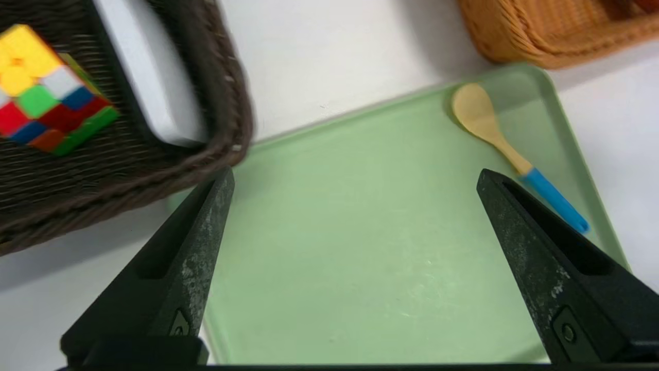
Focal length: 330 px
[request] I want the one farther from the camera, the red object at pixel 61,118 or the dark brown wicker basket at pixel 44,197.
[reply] dark brown wicker basket
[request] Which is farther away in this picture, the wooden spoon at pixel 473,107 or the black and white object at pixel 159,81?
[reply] wooden spoon
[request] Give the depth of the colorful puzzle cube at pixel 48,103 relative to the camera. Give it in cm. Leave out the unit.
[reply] 21.3
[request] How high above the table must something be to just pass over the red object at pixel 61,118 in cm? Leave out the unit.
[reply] 6.7
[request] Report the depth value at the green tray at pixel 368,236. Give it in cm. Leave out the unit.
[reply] 30.2
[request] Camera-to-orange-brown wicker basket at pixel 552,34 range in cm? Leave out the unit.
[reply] 34.5
